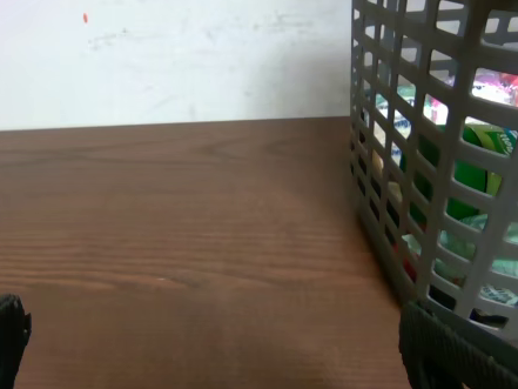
The basket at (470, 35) is the target. How far do I shift sideways and vertically to align? I need it in cm. Format: JSON Positive means right and down.
Answer:
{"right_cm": 10.8, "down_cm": -5.8}
What is the remaining forward travel for the fingers to reach the basket? I need it in cm. Format: JSON
Answer:
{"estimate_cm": 9.7}
